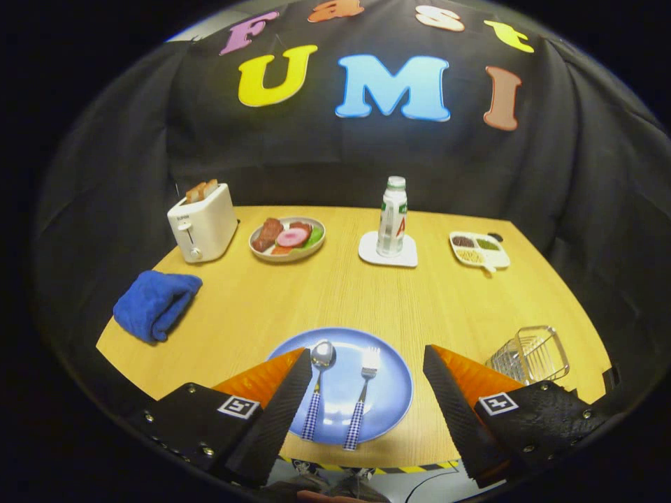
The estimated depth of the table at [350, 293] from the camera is 41.4 centimetres.
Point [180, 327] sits 33.5 centimetres from the camera.
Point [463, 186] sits 64.5 centimetres from the camera.
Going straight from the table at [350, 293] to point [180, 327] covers 34.1 centimetres.
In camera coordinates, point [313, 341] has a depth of 30.3 centimetres.
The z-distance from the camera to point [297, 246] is 53.6 centimetres.
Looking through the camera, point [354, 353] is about 28.7 centimetres away.
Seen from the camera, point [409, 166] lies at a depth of 64.6 centimetres.
